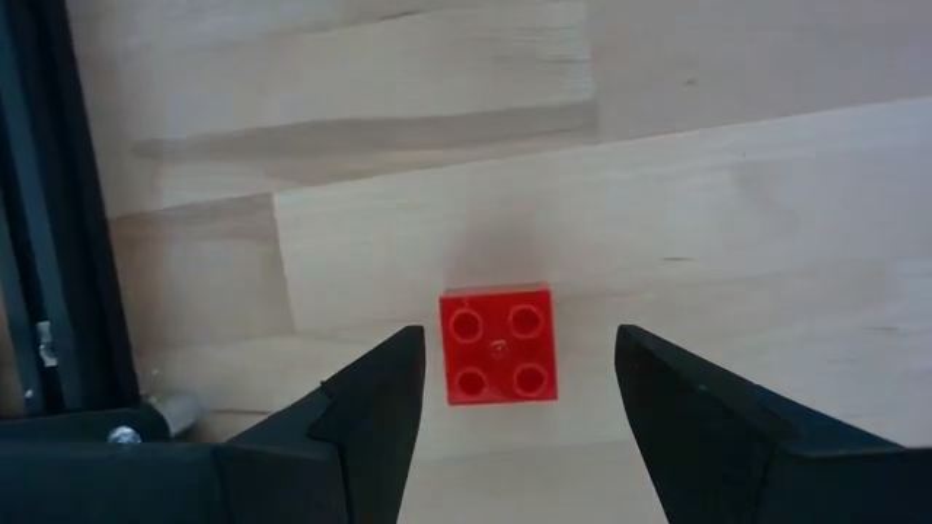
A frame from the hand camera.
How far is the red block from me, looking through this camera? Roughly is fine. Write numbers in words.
Five inches

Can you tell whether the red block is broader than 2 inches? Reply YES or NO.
NO

